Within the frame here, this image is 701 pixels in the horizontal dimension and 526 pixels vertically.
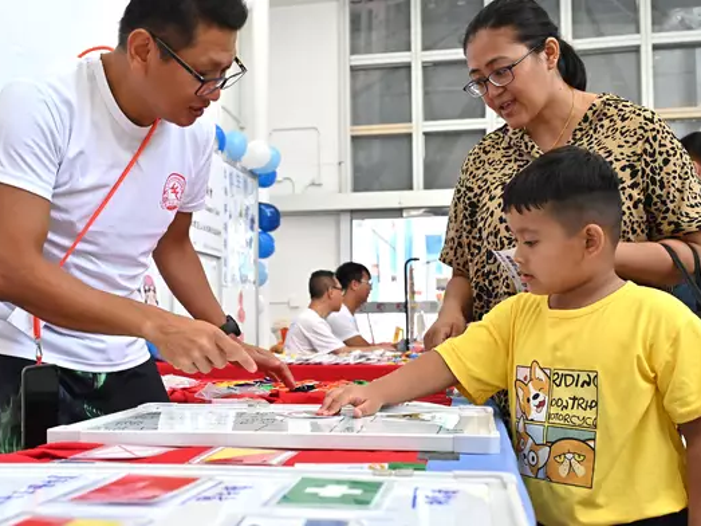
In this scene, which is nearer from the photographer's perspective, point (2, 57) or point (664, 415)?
point (664, 415)

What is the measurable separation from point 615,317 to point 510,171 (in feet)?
1.53

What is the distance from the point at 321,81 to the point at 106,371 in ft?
21.6

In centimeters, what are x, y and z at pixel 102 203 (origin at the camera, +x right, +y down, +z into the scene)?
(-35, -8, 111)

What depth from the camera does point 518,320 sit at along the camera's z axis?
1.12m

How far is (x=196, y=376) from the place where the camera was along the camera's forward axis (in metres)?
2.57

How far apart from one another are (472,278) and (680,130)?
20.9 ft

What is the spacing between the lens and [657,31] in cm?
709

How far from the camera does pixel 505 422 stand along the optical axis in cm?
118

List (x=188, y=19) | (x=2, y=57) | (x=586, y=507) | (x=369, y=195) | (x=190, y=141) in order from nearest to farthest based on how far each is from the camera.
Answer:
(x=586, y=507) → (x=188, y=19) → (x=190, y=141) → (x=2, y=57) → (x=369, y=195)

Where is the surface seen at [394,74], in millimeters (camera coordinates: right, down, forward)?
(415, -1768, 7540)

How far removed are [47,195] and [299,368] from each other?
1635 millimetres

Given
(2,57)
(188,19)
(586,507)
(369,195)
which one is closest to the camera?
(586,507)

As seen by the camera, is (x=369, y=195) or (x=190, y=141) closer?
(x=190, y=141)

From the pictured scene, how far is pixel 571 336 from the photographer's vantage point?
1000 mm

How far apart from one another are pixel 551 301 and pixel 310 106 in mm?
6591

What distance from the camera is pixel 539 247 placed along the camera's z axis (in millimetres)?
1039

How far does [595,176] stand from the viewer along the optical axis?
3.49 feet

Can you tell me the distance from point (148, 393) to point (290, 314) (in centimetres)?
613

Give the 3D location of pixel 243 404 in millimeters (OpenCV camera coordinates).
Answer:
(-149, 196, 1107)

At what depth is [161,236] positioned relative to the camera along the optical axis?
1373mm

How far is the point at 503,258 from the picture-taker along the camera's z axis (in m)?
1.15
